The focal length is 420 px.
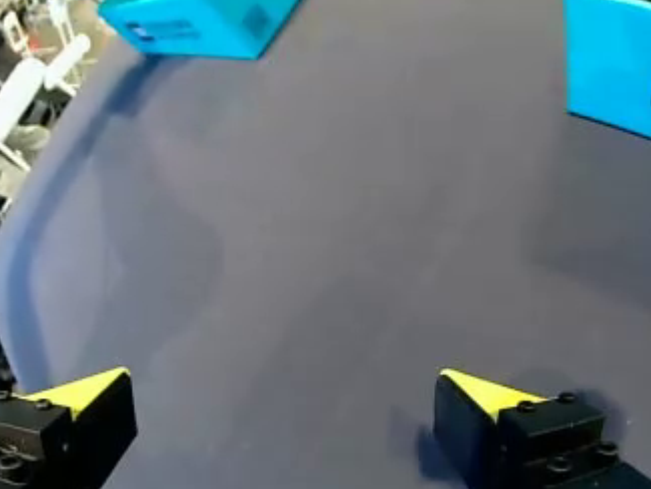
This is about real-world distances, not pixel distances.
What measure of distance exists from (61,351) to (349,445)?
0.459 metres

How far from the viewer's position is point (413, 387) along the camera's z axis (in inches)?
12.31

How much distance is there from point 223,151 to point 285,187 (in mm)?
121

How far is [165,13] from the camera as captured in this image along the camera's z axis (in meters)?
0.513

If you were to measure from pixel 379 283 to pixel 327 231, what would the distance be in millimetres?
76

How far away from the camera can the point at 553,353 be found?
0.900 ft

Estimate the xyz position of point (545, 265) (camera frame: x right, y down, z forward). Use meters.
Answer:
(0.173, 0.018, 0.299)

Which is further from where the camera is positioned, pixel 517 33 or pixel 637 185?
pixel 517 33

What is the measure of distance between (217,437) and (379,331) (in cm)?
18.9

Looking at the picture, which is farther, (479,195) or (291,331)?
(291,331)

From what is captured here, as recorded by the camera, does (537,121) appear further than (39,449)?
Yes

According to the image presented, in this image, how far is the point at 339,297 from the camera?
14.52 inches

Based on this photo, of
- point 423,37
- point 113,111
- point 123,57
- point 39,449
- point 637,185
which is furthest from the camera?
point 123,57

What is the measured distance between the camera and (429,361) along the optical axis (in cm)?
31.5

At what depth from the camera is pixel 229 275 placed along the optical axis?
0.431 meters

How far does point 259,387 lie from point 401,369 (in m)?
0.134

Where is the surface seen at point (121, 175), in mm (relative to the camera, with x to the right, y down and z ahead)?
(-318, -107, 597)

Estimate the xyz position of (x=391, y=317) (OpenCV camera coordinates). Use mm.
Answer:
(55, 60, 342)

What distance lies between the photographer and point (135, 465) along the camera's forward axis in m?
0.397

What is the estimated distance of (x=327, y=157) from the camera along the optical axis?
42.9 cm

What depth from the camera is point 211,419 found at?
379 mm

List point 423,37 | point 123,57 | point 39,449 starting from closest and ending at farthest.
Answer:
point 39,449
point 423,37
point 123,57

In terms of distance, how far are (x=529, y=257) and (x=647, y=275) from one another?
10.3 cm
